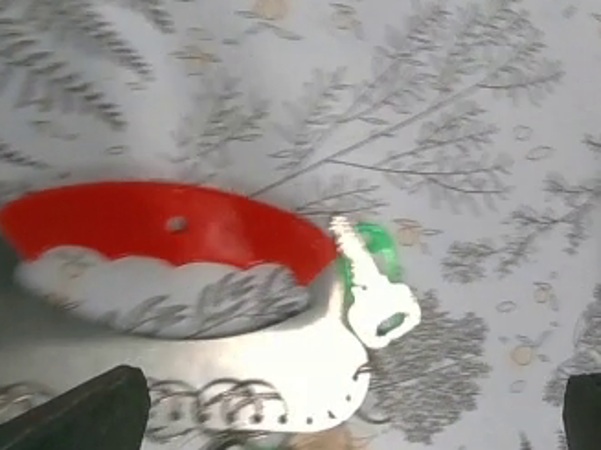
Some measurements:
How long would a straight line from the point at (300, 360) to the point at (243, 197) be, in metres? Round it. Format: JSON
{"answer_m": 0.07}
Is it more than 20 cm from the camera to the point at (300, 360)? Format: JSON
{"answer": true}
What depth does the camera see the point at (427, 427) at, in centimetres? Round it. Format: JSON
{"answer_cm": 28}
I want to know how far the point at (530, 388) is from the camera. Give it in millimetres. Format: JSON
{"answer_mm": 289}
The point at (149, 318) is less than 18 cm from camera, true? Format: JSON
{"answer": false}
